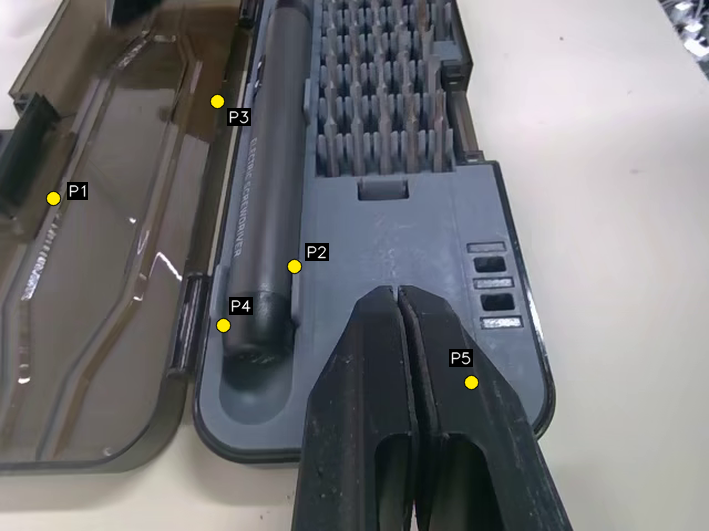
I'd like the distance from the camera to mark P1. around 15.2 centimetres
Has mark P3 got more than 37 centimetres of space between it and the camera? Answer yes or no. no
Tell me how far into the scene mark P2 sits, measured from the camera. around 10.9 centimetres
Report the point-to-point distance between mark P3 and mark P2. around 9.0 centimetres
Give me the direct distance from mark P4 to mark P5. around 6.2 centimetres
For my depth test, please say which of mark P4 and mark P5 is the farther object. mark P4
